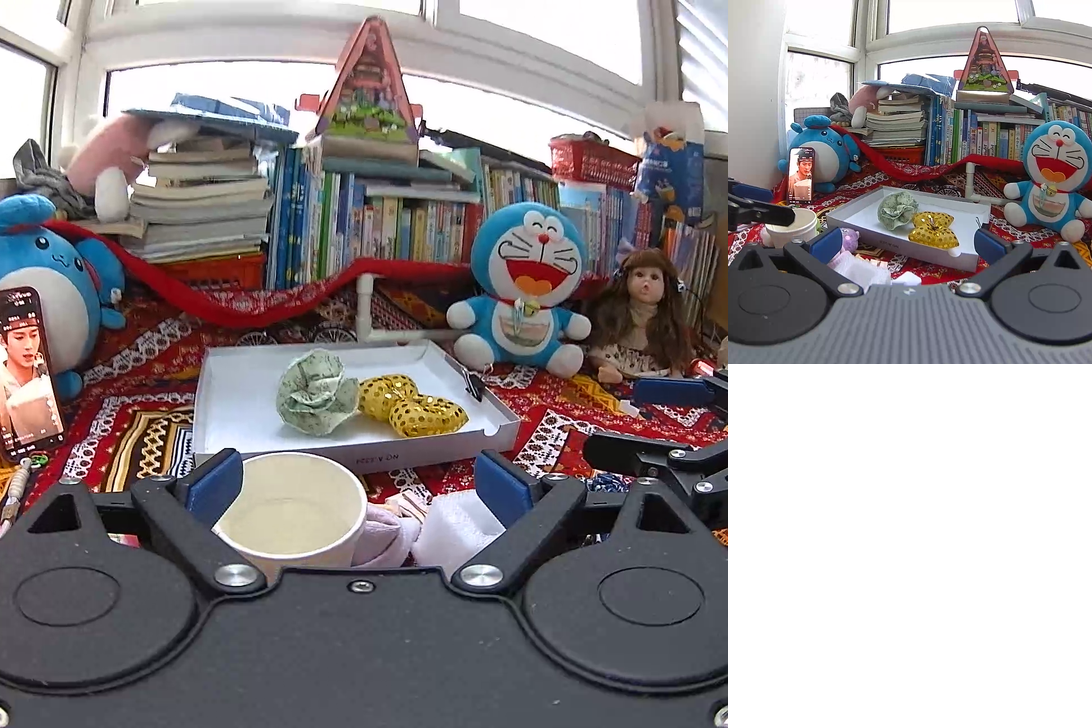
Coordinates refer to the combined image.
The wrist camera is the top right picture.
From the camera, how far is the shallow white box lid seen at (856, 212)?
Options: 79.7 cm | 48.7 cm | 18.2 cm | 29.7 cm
48.7 cm

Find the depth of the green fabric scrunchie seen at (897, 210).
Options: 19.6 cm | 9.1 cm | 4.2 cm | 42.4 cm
42.4 cm

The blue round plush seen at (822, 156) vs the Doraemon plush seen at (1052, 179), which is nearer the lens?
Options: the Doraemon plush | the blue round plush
the Doraemon plush

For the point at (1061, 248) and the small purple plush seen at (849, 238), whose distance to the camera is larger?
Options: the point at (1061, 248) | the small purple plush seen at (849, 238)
the small purple plush seen at (849, 238)

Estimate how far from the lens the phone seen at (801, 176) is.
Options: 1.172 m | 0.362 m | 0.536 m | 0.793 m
0.536 m

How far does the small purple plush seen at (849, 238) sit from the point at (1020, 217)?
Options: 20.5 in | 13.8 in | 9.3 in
13.8 in

